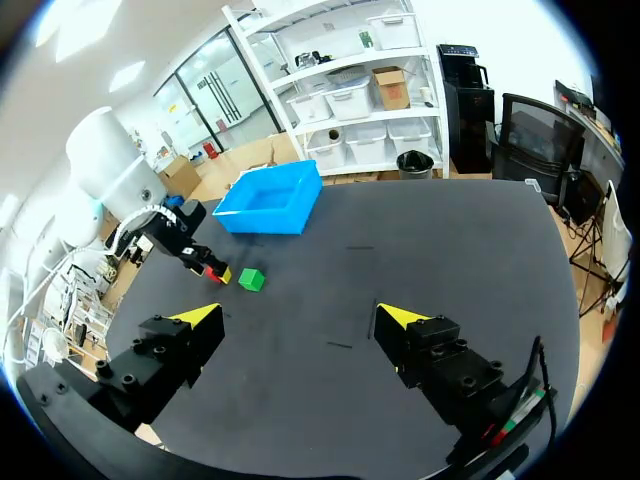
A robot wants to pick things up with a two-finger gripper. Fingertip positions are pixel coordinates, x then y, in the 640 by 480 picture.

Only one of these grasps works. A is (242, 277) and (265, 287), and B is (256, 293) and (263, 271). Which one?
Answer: B

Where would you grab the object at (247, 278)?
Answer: [[245, 299], [261, 266]]

